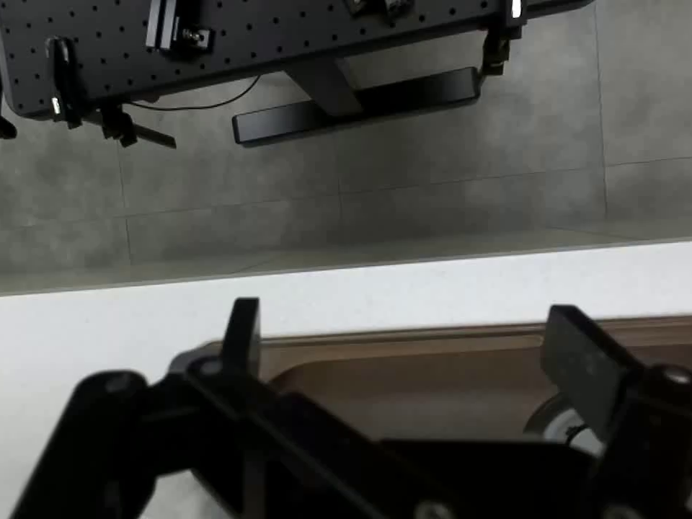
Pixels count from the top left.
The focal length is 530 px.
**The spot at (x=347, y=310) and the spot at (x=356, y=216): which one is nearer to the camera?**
the spot at (x=347, y=310)

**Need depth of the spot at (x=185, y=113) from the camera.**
4.6 feet

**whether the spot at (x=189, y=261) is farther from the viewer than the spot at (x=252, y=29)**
yes

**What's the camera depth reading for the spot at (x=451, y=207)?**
4.3 feet

